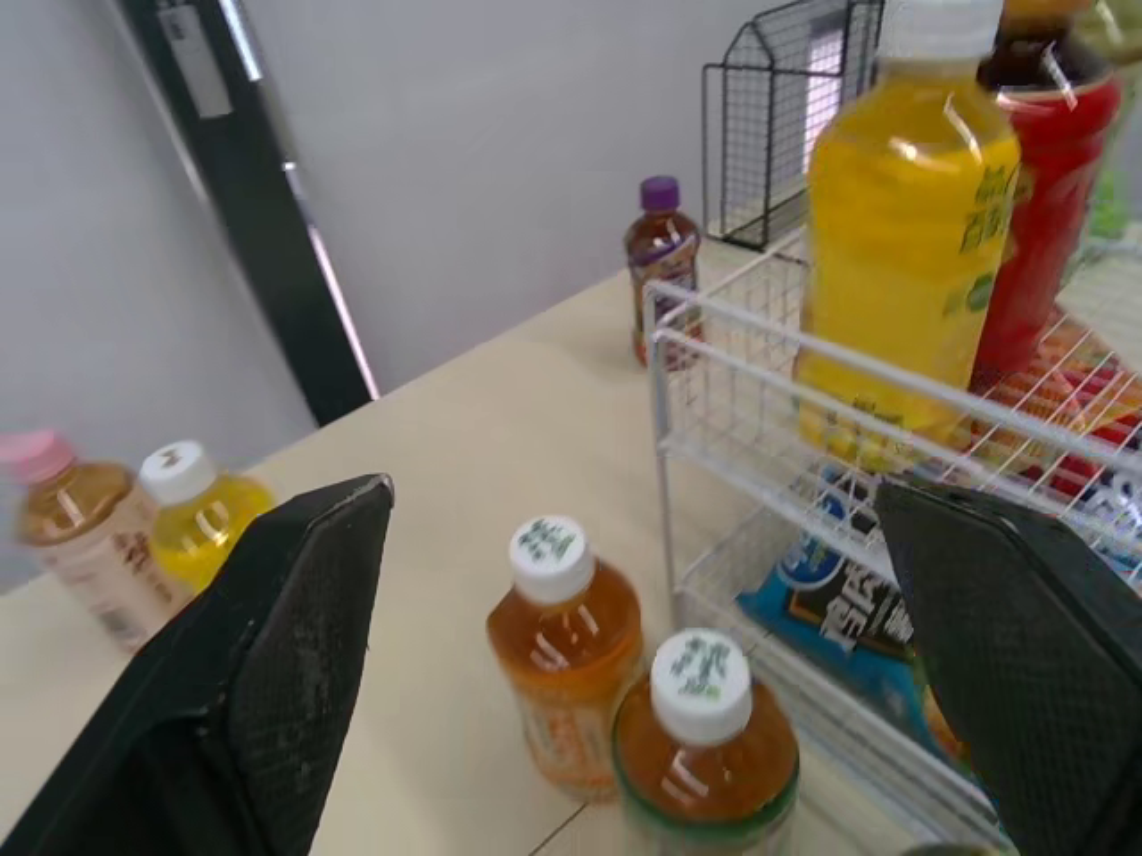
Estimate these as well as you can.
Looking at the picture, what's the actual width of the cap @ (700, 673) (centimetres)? It's about 2.9 centimetres across.
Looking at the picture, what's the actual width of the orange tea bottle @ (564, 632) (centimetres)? It's about 5.5 centimetres across.
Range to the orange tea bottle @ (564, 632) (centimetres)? 26.7 centimetres.
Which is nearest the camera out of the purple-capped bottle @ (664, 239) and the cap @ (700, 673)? It looks like the cap is nearer.
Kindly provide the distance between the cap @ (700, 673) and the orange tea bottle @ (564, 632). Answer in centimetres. It's about 6.9 centimetres.
